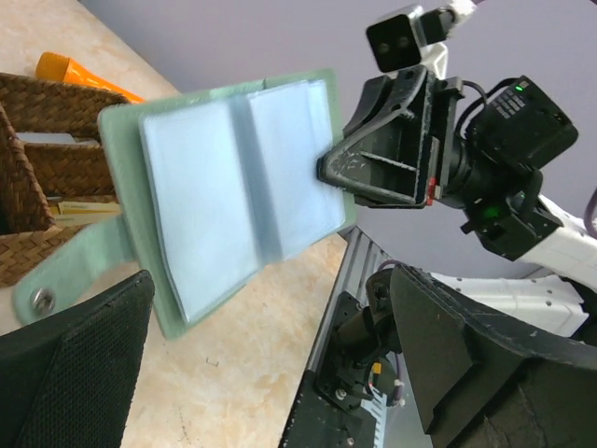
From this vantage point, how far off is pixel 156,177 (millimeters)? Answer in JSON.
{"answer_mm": 164}

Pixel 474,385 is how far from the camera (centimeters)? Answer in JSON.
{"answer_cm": 9.1}

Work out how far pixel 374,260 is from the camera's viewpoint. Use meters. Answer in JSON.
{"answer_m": 0.798}

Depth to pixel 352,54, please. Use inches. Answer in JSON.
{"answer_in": 27.0}

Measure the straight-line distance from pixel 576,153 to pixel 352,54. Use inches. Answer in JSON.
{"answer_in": 15.6}

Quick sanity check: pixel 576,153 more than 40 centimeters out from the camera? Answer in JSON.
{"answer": true}

